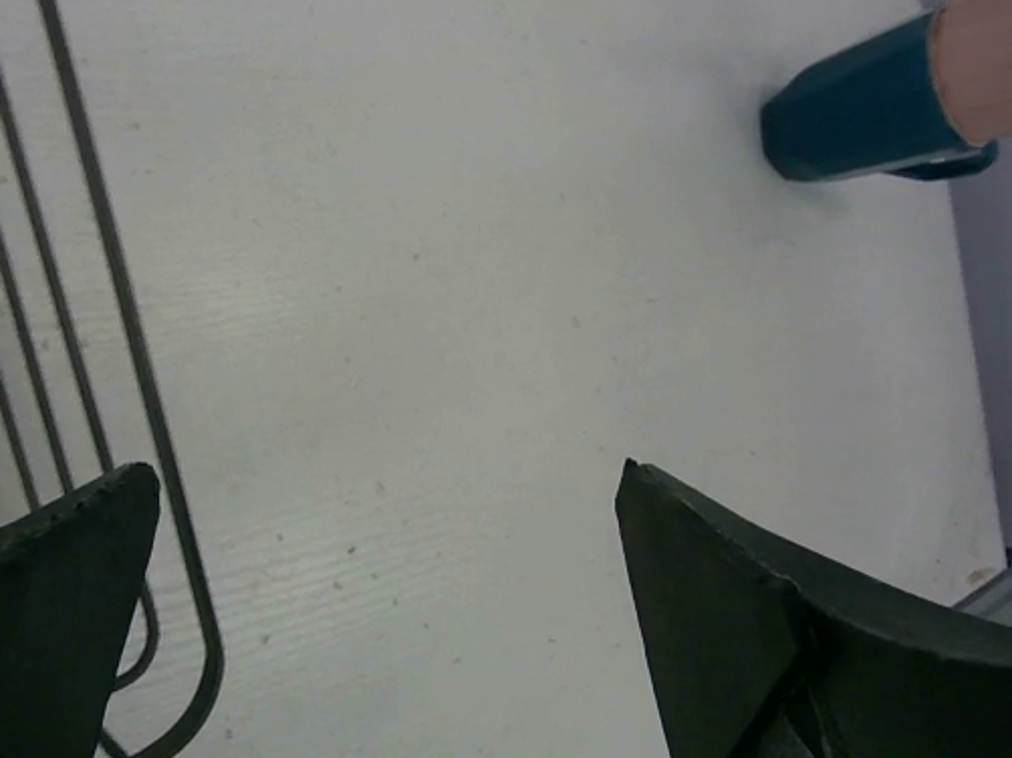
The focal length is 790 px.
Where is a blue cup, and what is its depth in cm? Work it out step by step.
Pixel: (861, 111)
Opposite edges: (779, 171), (939, 98)
Size in pixels = sqrt((939 - 779)^2 + (171 - 98)^2) = 176 px
True size ≈ 10.1 cm
Depth = focal length * true size / size in pixels = 790 * 10.1 / 176 = 45.3 cm
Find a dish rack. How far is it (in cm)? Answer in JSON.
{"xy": [15, 293], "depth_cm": 26.8}
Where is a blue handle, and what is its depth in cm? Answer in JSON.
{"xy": [982, 158], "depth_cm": 47.9}
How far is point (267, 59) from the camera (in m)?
0.326
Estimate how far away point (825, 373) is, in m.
0.538
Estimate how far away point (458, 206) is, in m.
0.375
